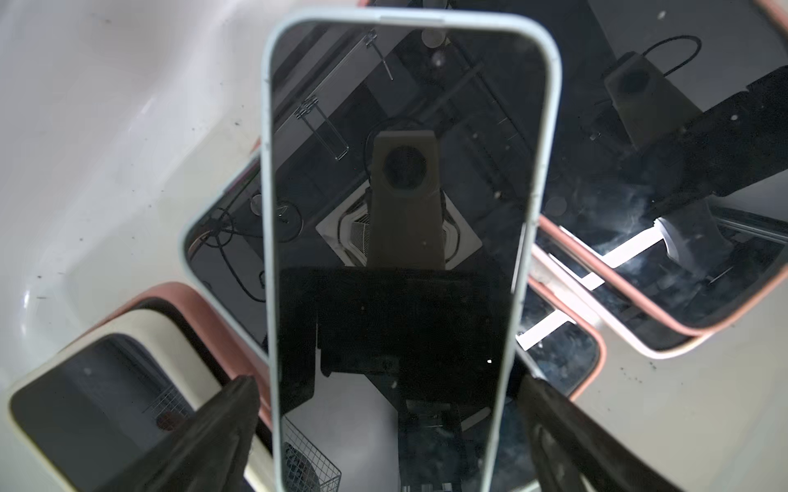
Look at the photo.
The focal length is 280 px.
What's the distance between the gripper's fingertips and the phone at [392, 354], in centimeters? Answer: 1.7 centimeters
